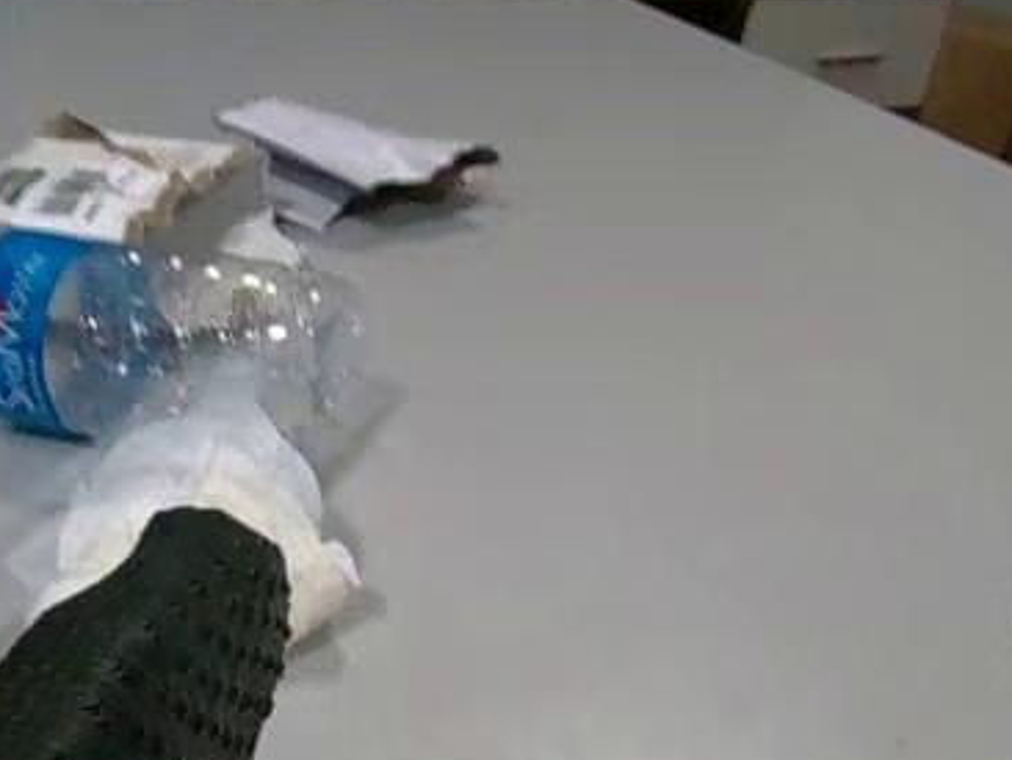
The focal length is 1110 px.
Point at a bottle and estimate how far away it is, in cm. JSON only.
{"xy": [42, 333], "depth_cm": 26.2}
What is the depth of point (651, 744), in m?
0.226
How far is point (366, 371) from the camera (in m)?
0.330
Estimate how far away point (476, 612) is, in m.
0.251
